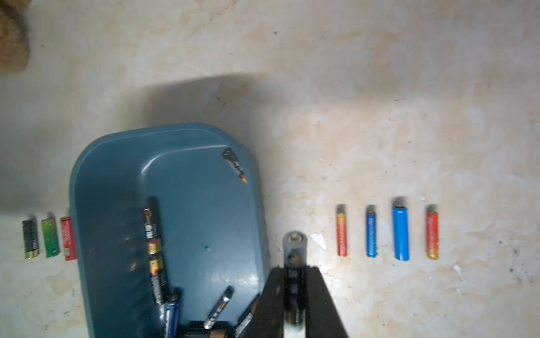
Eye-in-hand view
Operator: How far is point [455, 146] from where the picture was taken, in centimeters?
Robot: That's 20.1 centimeters.
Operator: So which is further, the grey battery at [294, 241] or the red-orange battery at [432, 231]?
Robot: The red-orange battery is deeper.
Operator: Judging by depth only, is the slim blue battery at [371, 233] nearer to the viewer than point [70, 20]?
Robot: yes
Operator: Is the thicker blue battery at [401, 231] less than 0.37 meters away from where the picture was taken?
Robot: yes
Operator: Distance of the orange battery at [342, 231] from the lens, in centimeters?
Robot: Its depth is about 21.7 centimeters.
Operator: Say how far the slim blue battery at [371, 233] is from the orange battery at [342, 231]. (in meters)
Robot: Around 0.029 meters.
